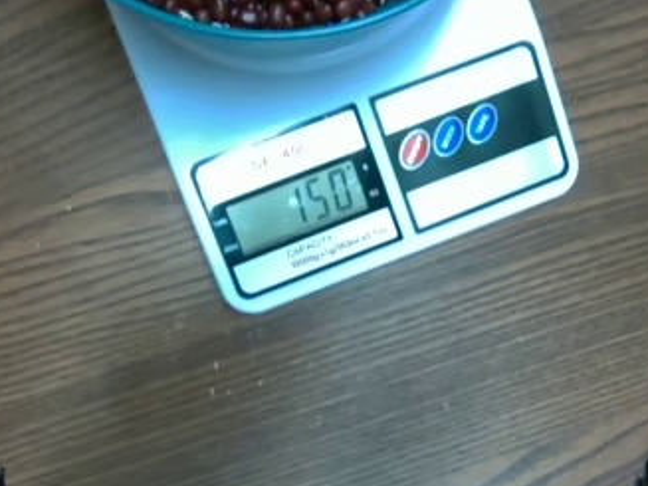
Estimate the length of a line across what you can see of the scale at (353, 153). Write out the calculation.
Real size: about 15.1 cm
Edge pixels: (171, 164), (536, 24)
Apparent size = sqrt((536 - 171)^2 + (164 - 24)^2) = 391 px
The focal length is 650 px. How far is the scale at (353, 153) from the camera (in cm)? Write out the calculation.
Depth = focal length * real size / apparent size = 650 * 15.1 / 391 = 25.1 cm
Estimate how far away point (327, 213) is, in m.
0.252
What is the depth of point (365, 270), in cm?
25.5
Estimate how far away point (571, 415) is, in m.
0.277
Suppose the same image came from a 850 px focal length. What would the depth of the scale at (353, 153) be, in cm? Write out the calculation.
Depth = focal length * real size / apparent size = 850 * 15.1 / 391 = 32.8 cm
